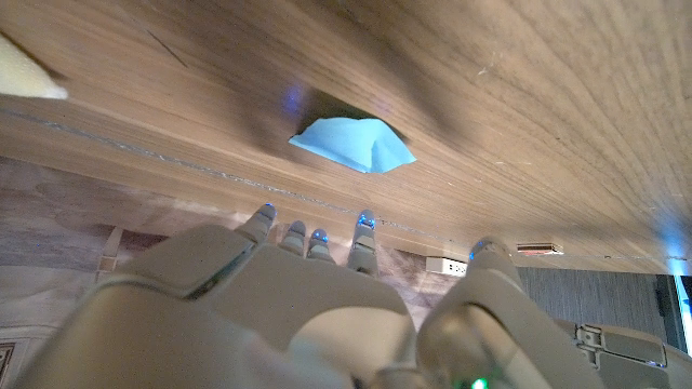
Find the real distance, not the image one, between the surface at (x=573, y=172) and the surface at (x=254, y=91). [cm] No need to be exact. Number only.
23
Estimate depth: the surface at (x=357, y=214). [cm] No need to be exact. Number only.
40
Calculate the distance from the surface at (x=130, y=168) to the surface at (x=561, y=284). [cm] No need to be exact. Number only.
180
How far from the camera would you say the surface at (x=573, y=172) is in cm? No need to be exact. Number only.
18
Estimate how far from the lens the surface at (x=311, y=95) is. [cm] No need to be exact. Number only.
14
